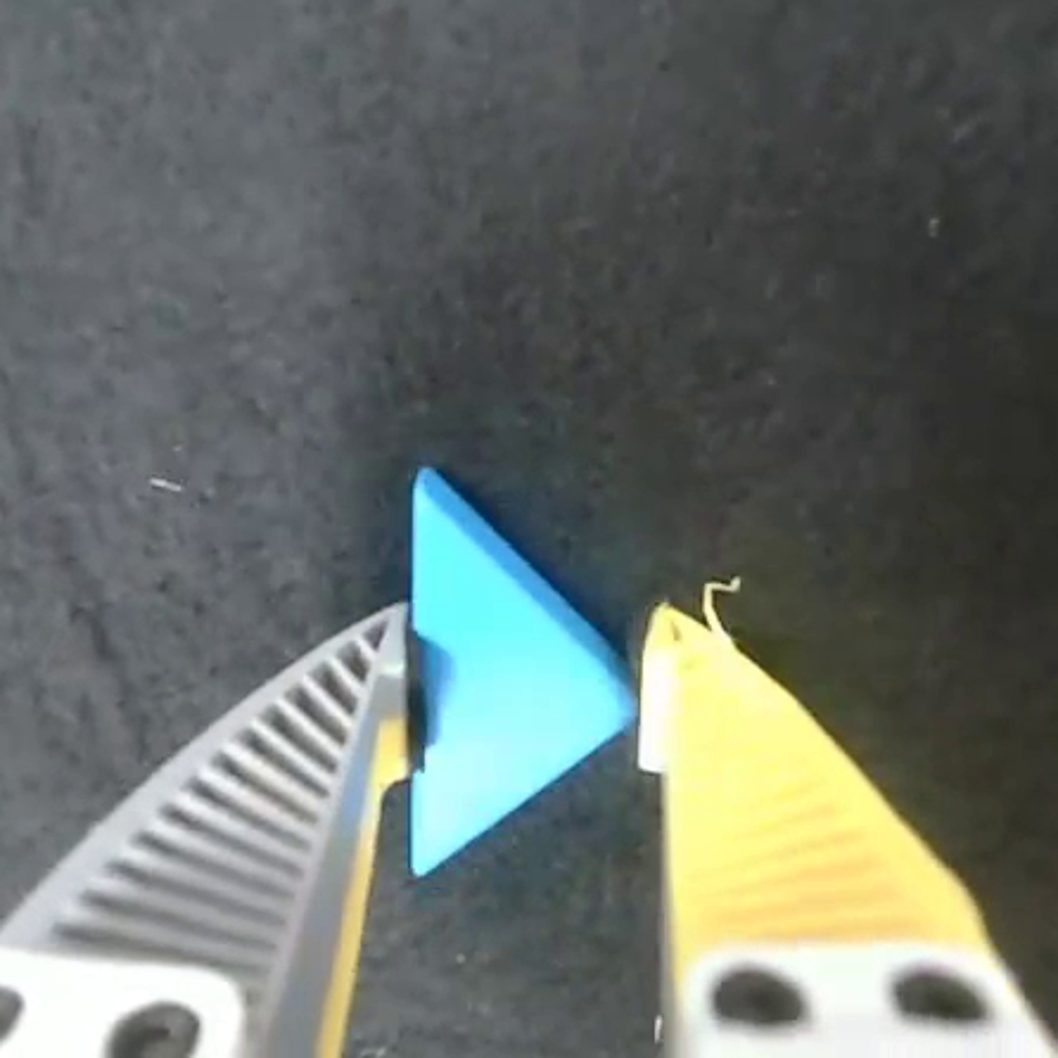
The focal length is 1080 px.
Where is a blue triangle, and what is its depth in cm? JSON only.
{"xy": [496, 679], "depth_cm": 10.9}
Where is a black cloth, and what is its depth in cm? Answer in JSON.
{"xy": [840, 276], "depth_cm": 9.7}
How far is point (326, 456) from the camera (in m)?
0.106
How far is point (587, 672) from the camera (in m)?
0.108
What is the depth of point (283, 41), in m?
0.091
